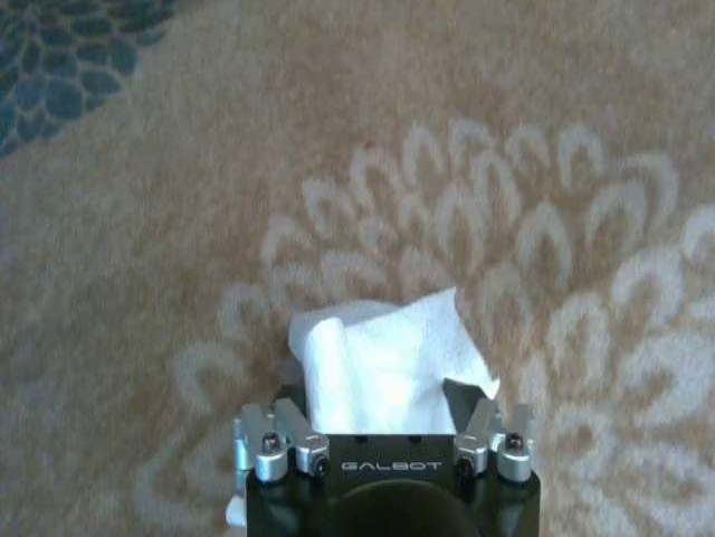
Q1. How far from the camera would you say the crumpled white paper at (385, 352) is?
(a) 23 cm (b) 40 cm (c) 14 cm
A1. a

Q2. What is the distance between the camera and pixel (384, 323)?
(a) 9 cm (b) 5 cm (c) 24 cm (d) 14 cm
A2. c

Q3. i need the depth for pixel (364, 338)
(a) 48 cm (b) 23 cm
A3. b

